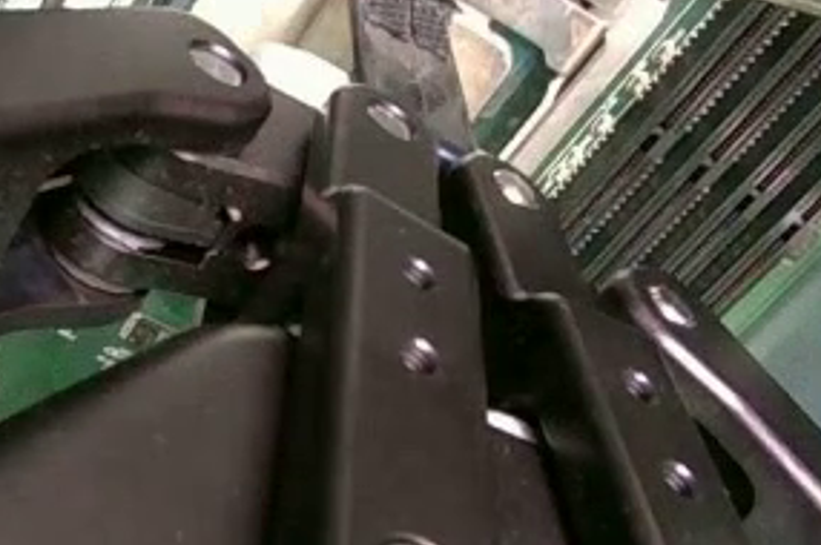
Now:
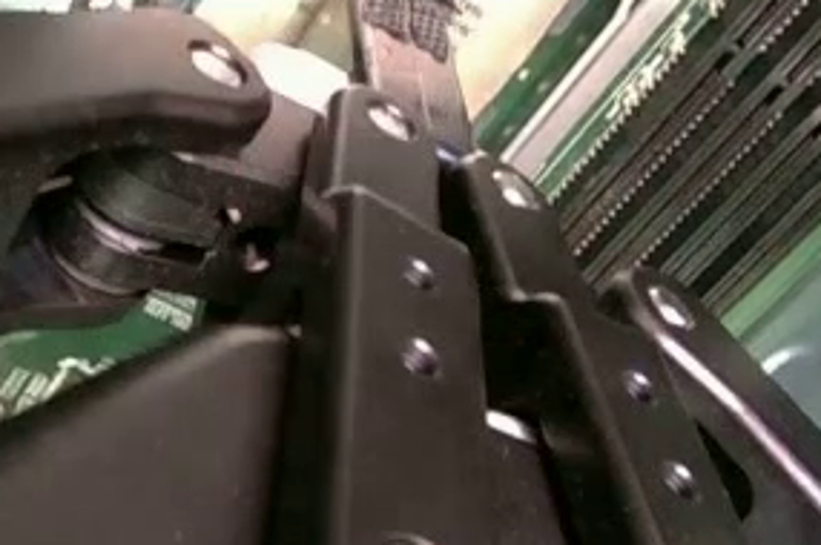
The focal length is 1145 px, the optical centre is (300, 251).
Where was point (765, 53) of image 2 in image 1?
[690, 132]
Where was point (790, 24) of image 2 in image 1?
[714, 105]
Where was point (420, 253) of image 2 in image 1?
on the gripper
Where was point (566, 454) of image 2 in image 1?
on the gripper
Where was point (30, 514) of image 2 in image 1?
on the gripper
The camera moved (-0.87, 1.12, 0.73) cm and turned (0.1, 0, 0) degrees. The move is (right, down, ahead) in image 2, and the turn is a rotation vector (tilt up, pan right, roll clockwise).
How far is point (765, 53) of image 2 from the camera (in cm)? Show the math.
Match in image 1: (690, 132)
Lens distortion: small
With the camera's turn undone = (690, 132) rotated by (-0.1, 0, 0) degrees = (690, 134)
Shift in y = 134 - 53 = 81 px
Pixels from centre = 134 - 251 = -117 px
Depth = (focal length × move down - pixels from centre × move ahead) / shift = (1145 × 1.12 - (-117) × 0.73) / 81 = (1282.4 - (-85.41)) / 81 = 1367.81 / 81 = 16.9 cm
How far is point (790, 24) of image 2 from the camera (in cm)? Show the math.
Match in image 1: (714, 105)
Lens distortion: small
With the camera's turn undone = (714, 105) rotated by (-0.1, 0, 0) degrees = (714, 107)
Shift in y = 107 - 24 = 83 px
Pixels from centre = 107 - 251 = -144 px
Depth = (focal length × move down - pixels from centre × move ahead) / shift = (1145 × 1.12 - (-144) × 0.73) / 83 = (1282.4 - (-105.12)) / 83 = 1387.52 / 83 = 16.7 cm
